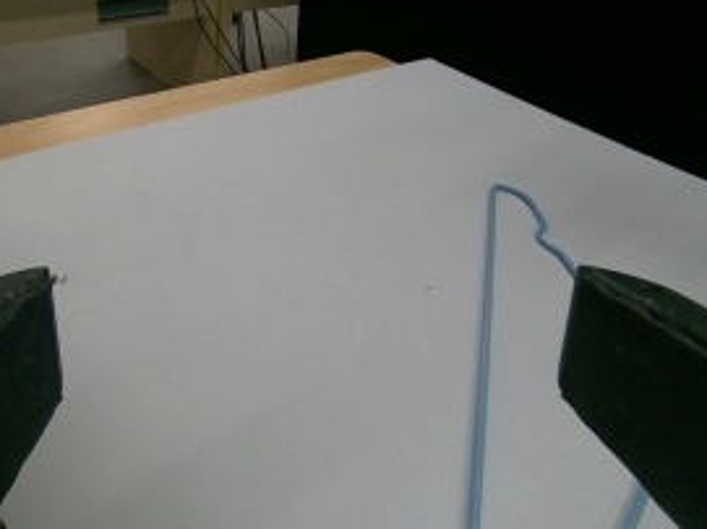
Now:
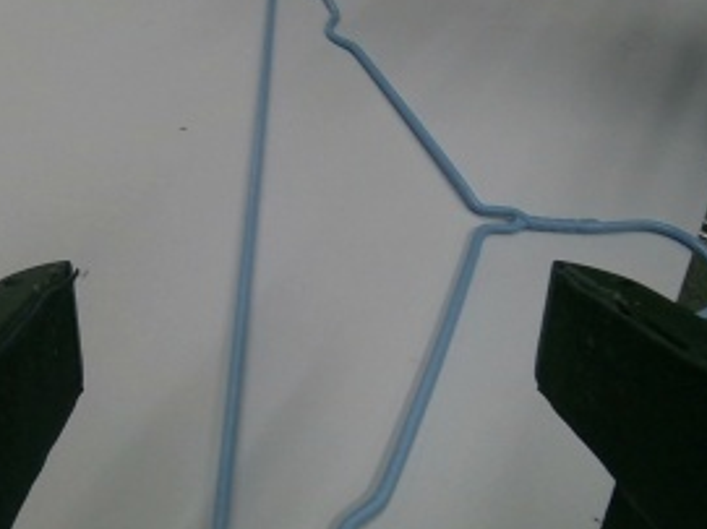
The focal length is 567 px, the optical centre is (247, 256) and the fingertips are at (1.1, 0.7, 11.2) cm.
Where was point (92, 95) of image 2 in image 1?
[357, 250]
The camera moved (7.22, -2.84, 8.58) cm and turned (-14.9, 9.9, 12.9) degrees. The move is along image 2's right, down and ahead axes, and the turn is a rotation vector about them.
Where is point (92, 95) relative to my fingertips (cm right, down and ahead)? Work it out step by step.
In image 1: (357, 250)
Lens distortion: small
Without the rotation = (357, 250) rotated by (14.9, -9.9, -12.9) degrees = (239, 87)
Disparity in x = 239 - 92 = 147 px
Pixels from centre = 239 - 247 = -8 px
Depth = (focal length · move right - pixels from centre · move ahead) / disparity = (567 · 7.22 - (-8) · 8.58) / 147 = (4093.74 - (-68.64)) / 147 = 4162.38 / 147 = 28.3 cm
Right of the camera = (x - centre x) · depth / focal length = (92 - 247) · 28.3 / 567 = -7.7 cm
Down from the camera = (y - centre y) · depth / focal length = (95 - 256) · 28.3 / 567 = -8.0 cm
From the fingertips = (right, down, depth) - fingertips = (-7.7, -8.0, 28.3) - (1.1, 0.7, 11.2) = (-8.8, -8.7, 17.1) cm
Between the fingers? no
